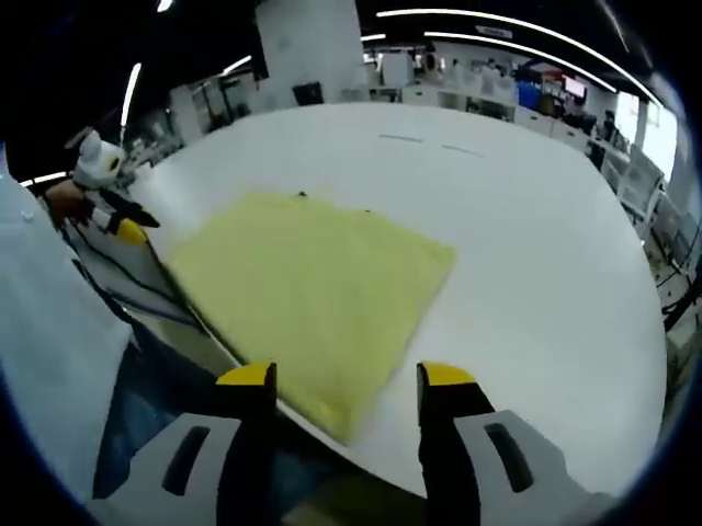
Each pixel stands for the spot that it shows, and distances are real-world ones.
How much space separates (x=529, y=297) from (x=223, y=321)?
12.02 inches

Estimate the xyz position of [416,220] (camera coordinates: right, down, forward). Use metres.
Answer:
(0.087, -0.054, 0.277)

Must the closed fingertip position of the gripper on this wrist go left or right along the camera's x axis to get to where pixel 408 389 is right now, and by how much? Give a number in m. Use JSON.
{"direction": "right", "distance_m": 0.034}

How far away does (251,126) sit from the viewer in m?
1.07

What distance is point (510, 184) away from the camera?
0.32 meters

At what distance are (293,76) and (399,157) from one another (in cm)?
307.4

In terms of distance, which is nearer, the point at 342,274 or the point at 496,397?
the point at 496,397

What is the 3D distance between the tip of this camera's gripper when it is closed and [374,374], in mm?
39

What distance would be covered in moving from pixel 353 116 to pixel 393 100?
2075 mm

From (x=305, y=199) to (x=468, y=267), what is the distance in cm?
25.1

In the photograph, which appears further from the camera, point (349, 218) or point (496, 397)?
point (349, 218)

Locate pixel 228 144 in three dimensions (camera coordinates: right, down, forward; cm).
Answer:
(-52.4, -53.7, 84.4)

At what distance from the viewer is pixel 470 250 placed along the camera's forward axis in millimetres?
231

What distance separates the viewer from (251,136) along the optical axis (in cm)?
84.4

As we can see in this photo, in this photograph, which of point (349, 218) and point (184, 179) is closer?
point (349, 218)

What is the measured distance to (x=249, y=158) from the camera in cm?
58.2

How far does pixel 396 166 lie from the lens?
0.40 m

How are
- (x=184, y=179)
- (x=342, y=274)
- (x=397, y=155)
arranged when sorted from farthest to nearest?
(x=184, y=179) → (x=397, y=155) → (x=342, y=274)

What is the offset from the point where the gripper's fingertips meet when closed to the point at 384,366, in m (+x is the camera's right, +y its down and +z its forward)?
(0.017, 0.021, 0.032)

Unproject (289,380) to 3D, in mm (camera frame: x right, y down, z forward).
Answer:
(-43, 89, 158)

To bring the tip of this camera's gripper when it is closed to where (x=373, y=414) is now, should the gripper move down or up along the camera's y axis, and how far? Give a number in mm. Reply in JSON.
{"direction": "down", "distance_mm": 49}

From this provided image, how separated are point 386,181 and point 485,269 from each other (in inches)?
8.56

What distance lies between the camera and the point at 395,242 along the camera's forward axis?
0.25 metres

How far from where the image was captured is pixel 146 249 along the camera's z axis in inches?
13.60

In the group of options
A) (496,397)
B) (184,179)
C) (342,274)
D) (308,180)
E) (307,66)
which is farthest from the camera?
(307,66)

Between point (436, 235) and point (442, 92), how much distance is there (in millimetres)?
2384

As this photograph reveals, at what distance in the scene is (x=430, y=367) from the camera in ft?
0.30
